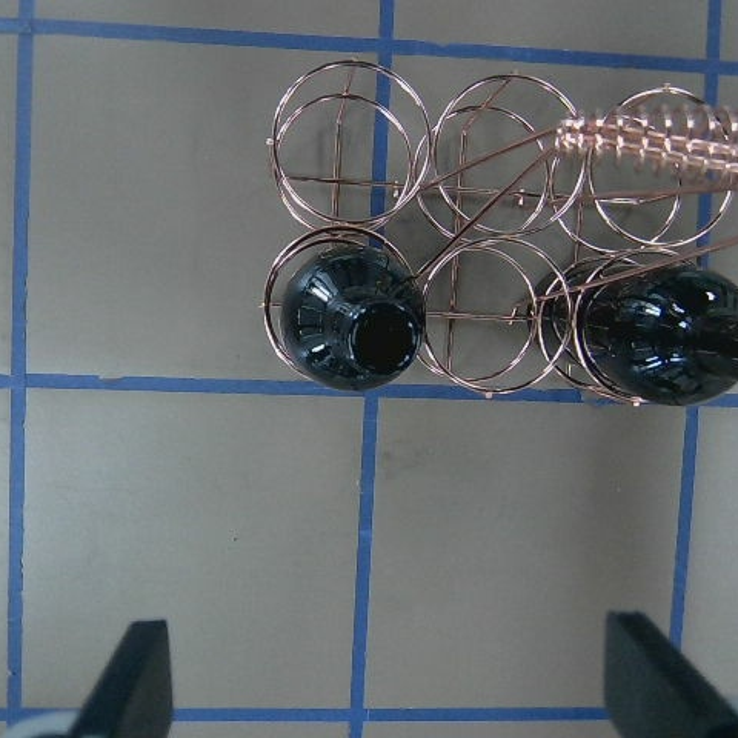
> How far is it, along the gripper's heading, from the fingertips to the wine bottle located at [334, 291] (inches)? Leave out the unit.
6.8
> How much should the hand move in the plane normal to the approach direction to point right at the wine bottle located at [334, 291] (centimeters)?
1.0 to the left, 7.8 up
